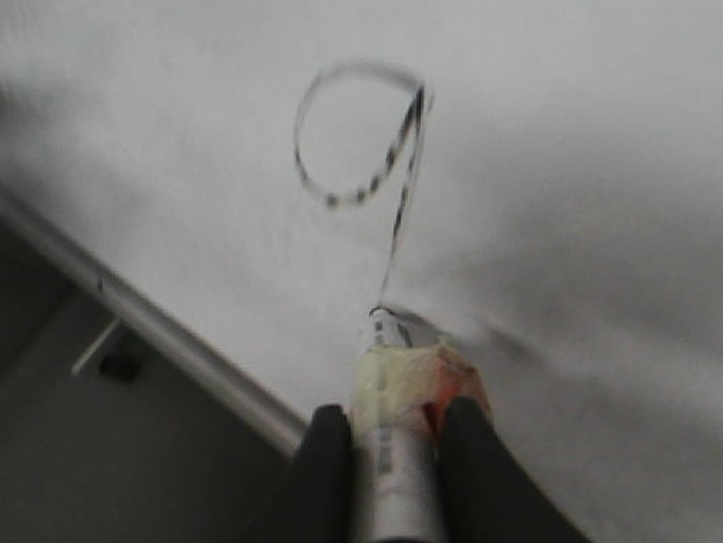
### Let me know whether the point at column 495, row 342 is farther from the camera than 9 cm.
Yes.

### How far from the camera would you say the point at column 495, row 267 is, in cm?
18.0 cm.

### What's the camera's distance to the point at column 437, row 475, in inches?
3.5 in.

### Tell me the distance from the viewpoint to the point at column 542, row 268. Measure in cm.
17.2 cm.

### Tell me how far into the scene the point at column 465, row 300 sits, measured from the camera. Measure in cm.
18.8 cm.

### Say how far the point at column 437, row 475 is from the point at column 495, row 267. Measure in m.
0.097 m.

